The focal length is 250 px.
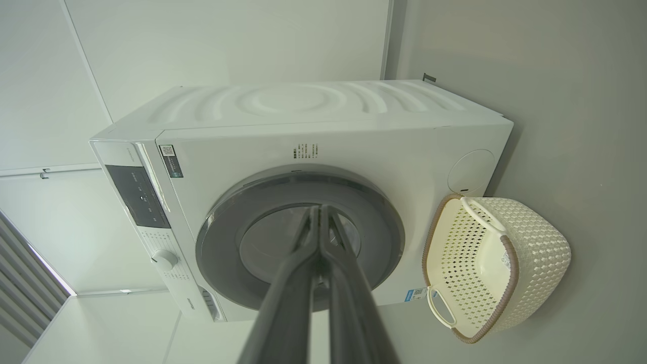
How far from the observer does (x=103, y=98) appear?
2.886 ft

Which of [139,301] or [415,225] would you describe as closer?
[415,225]

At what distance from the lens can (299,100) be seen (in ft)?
1.877

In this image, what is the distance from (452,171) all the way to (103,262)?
1651 millimetres

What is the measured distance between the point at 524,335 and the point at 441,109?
0.499 metres

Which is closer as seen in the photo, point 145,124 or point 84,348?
point 145,124

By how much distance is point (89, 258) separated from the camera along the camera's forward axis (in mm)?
1230

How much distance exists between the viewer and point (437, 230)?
1.896 feet

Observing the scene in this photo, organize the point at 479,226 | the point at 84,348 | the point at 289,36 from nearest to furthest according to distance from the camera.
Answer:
the point at 479,226, the point at 289,36, the point at 84,348

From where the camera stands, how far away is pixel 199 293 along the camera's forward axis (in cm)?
60.4

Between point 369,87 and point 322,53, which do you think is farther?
point 322,53

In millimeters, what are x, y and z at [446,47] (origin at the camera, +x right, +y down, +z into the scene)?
(354, -378, 686)

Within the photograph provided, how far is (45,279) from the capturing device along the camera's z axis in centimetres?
122.6

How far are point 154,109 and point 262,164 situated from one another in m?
0.281

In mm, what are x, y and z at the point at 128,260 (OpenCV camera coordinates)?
(-1004, 412, 1268)

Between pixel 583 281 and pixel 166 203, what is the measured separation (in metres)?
0.717

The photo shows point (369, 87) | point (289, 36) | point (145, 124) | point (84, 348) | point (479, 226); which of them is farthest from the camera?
point (84, 348)

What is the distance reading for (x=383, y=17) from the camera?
0.866 m

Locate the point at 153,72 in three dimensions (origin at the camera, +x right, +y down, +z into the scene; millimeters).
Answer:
(-594, -385, 861)

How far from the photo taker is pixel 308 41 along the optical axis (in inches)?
34.47

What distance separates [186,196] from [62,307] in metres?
1.595

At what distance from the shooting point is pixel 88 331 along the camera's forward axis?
1.202m

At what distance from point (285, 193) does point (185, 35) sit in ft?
2.448
